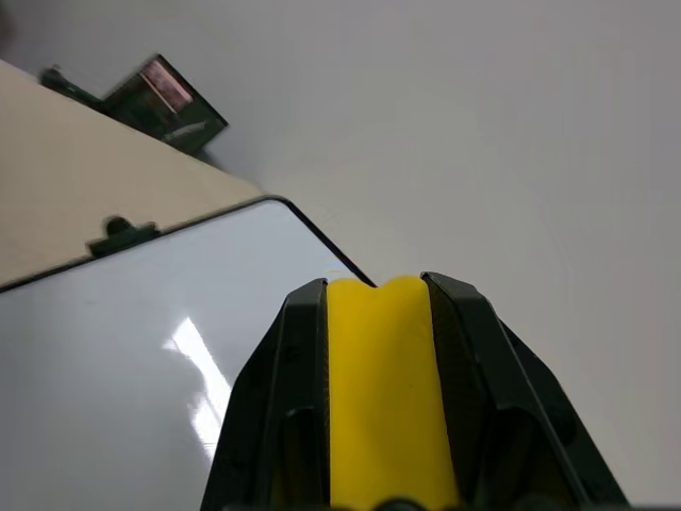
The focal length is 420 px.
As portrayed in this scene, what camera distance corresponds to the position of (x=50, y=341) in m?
0.137

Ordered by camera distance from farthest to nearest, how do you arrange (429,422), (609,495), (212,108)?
(212,108) → (429,422) → (609,495)

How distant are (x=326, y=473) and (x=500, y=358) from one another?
3.2 centimetres

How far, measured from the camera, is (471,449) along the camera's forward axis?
0.064 metres

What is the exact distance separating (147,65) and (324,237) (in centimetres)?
73.6

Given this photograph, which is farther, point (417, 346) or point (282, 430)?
point (417, 346)

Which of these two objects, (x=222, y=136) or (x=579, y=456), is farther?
(x=222, y=136)

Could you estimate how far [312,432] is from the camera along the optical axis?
0.060 metres

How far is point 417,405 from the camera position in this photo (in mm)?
80

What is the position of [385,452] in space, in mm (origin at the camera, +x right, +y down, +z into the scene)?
(9, 35, 74)

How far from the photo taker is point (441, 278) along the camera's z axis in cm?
9.5

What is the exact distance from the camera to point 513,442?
61 millimetres

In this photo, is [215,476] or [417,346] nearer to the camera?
[215,476]

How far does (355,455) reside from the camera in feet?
0.240

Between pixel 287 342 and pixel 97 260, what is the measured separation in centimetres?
12.1

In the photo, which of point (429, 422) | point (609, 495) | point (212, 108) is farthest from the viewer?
point (212, 108)

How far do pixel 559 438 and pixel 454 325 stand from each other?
23mm

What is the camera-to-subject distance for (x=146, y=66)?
0.772 metres

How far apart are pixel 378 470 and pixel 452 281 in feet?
0.135

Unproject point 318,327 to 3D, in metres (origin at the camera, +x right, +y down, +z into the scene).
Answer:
(-0.003, 0.013, 0.074)

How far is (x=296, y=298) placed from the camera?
3.38 inches

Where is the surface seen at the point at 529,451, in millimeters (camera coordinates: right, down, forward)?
(28, 29, 60)

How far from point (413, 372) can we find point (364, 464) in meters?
0.021
